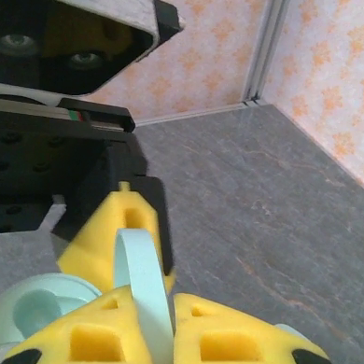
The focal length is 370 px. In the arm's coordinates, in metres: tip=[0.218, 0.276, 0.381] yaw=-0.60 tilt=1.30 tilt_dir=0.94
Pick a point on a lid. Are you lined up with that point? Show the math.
Lid: pixel (139, 264)
Going straight down, the gripper lands at: (166, 309)
Offset right in the image ≈ -0.007 m
Offset up in the image ≈ 0.007 m
Image right, in the arm's axes = (cos(yaw), sin(yaw)) = (cos(-0.60), sin(-0.60)) = (0.825, -0.565)
Image up, in the arm's axes = (-sin(yaw), cos(yaw)) = (0.565, 0.825)
Move = offset right × image right + offset up × image up = -0.007 × (0.825, -0.565) + 0.007 × (0.565, 0.825) = (-0.002, 0.010) m
Goal = tip + move = (0.218, 0.276) + (-0.002, 0.010) = (0.216, 0.286) m
Length of the move = √((-0.002)² + 0.010²) = 0.010 m
Lined up (within 0.02 m)? 0.010 < 0.02, so yes
